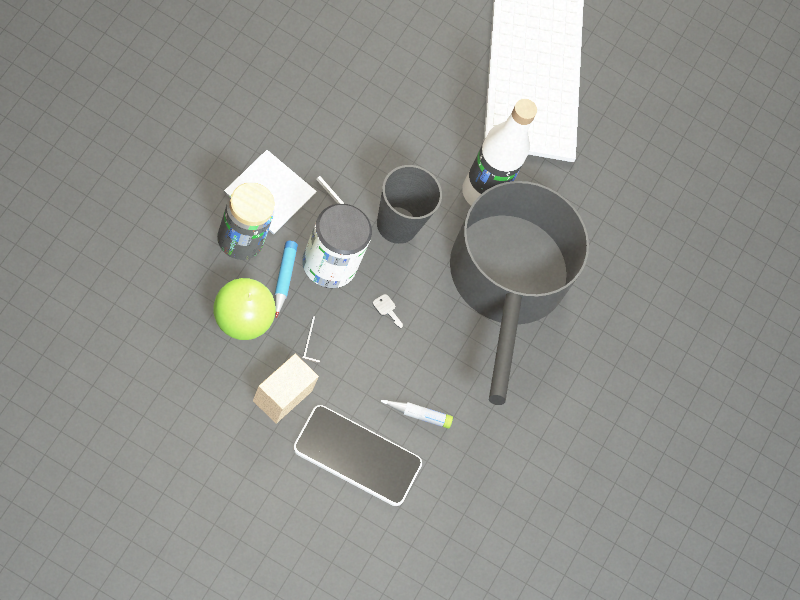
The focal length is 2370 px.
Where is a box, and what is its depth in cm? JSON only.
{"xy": [285, 388], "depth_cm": 301.9}
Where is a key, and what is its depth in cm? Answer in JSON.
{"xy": [386, 308], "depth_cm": 315.1}
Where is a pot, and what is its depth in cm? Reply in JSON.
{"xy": [517, 261], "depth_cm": 322.2}
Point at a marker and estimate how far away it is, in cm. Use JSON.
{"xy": [285, 274], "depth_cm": 312.6}
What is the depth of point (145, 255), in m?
3.114
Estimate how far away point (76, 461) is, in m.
2.973
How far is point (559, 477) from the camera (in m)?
3.103
